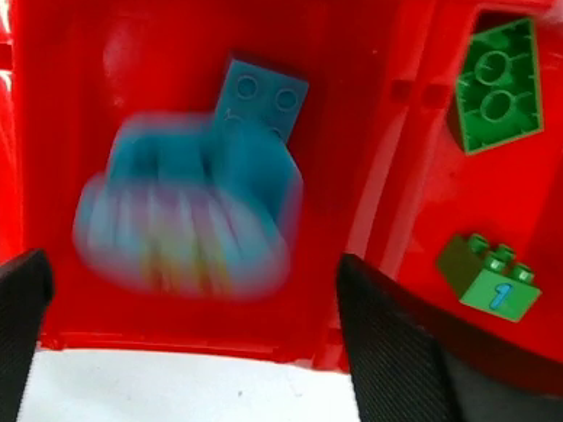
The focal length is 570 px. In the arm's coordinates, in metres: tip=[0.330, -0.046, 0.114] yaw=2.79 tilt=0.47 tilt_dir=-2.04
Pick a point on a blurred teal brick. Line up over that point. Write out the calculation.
Blurred teal brick: pixel (186, 222)
Going straight down, the gripper lands at: (189, 217)
Error right in the picture ≈ -0.002 m
Error up in the picture ≈ -0.002 m
Picture right, in the arm's axes = (cos(yaw), sin(yaw)) = (cos(2.79), sin(2.79)) = (-0.939, 0.344)
Picture up, in the arm's axes = (-sin(yaw), cos(yaw)) = (-0.344, -0.939)
Move = error right * picture right + error up * picture up = -0.002 * (-0.939, 0.344) + (-0.002) * (-0.344, -0.939) = (0.003, 0.001) m
Goal = tip + move = (0.330, -0.046) + (0.003, 0.001) = (0.333, -0.045) m
Length of the move = sqrt(0.003^2 + 0.001^2) = 0.003 m
Already lined up (within 0.02 m)? 0.003 < 0.02, so yes
